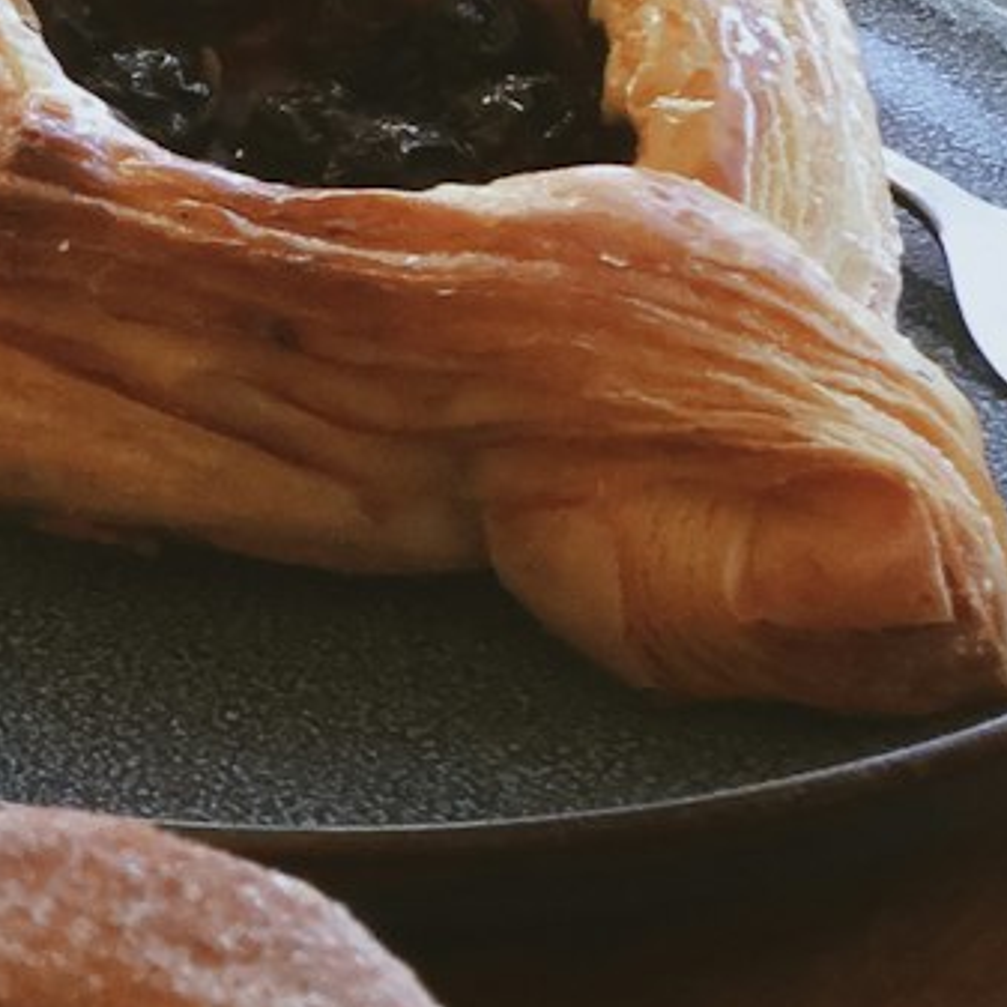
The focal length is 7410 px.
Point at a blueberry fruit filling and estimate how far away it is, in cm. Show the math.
Location: (345, 28)
Edge pixels: (37, 19), (602, 43)
Span in the image = √((602 − 37)² + (43 − 19)²) = 566 px
Actual span ≈ 5.6 cm
Depth = focal length × actual span / span in the image = 7410 × 5.6 / 566 = 73.3 cm
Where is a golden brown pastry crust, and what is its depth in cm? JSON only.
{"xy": [351, 321], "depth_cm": 67.5}
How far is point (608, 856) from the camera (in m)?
0.616
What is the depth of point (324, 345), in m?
0.674
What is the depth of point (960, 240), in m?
0.711
